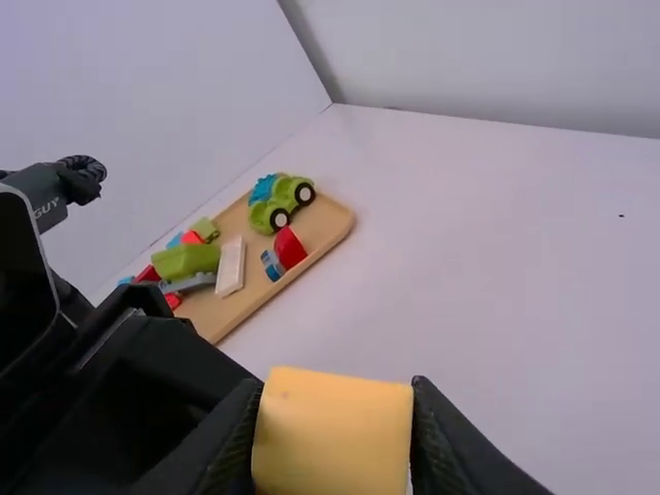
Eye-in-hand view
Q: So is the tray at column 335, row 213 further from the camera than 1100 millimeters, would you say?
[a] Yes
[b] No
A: [b]
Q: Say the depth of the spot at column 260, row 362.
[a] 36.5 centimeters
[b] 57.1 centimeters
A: [a]
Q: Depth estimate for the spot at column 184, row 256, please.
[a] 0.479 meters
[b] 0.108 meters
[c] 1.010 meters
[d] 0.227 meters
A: [a]
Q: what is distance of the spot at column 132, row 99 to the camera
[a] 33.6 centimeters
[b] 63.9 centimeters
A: [b]
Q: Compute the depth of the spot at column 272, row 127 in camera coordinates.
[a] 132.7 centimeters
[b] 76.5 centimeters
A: [b]
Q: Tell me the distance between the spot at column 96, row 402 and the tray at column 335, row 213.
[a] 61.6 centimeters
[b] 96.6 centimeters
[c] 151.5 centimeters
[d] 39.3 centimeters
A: [d]
